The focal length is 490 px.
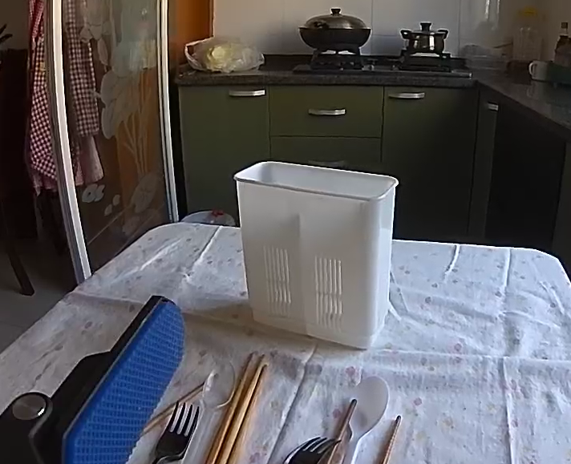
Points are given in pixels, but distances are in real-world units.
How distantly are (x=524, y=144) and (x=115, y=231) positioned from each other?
4.378 ft

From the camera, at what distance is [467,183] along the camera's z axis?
2.022 meters

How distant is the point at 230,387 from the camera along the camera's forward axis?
421mm

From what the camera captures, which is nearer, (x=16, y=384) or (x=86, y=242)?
(x=16, y=384)

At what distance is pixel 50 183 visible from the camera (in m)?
1.614

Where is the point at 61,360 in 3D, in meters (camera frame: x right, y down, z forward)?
(-0.227, 0.131, 0.449)

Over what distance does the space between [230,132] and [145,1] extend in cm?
66.0

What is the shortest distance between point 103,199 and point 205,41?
895mm

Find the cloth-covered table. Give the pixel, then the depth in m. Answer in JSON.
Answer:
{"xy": [504, 440], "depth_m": 0.333}

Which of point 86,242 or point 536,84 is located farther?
point 536,84

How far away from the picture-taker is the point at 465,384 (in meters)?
0.398

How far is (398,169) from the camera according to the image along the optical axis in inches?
80.18

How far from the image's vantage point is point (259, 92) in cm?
196.9

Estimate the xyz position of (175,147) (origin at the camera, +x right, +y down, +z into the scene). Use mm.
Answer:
(-487, -353, 2103)

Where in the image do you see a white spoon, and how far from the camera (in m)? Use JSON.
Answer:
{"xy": [351, 460], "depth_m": 0.328}

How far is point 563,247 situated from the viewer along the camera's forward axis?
1.071 meters

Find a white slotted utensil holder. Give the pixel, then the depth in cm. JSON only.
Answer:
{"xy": [315, 260], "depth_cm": 44.1}

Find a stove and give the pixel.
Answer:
(375, 63)

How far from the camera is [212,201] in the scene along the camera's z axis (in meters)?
2.207

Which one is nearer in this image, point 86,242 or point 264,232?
point 264,232

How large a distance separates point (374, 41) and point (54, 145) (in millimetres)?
1707
